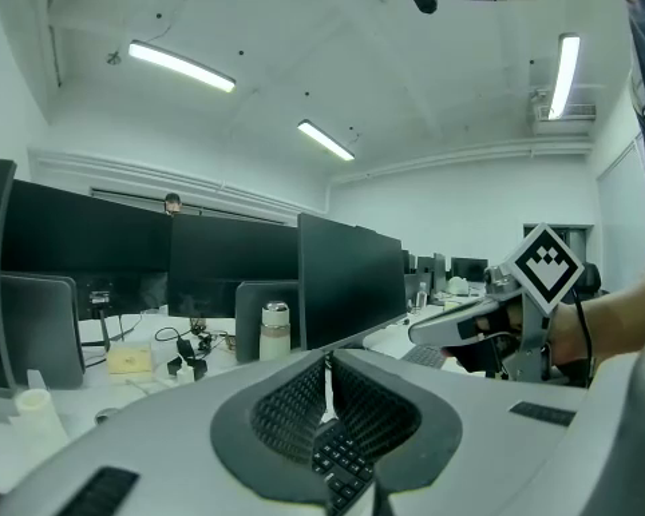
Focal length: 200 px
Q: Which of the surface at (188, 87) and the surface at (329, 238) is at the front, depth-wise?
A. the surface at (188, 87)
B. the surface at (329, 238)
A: B.
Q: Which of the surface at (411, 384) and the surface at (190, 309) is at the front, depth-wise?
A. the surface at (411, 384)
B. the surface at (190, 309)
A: A.
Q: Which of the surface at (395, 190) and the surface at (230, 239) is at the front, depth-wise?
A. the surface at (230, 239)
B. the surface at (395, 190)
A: A.
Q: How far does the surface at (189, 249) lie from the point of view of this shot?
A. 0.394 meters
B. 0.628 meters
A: B.
